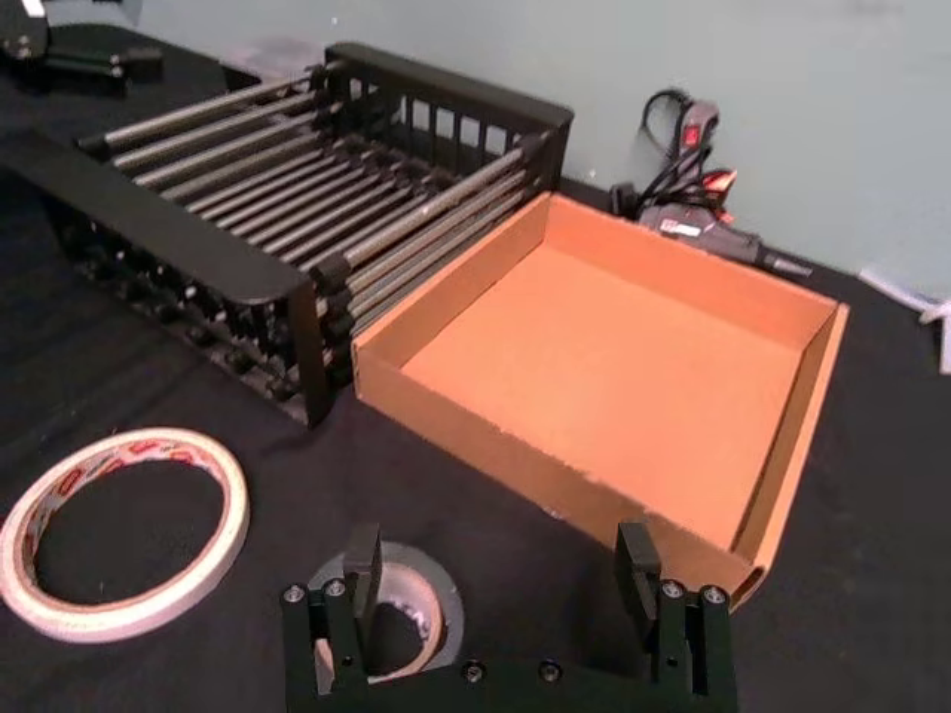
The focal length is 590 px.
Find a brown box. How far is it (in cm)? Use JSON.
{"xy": [626, 375], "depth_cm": 33.6}
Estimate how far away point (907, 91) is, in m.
0.355
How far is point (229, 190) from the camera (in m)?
0.427
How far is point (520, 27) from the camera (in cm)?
46.9
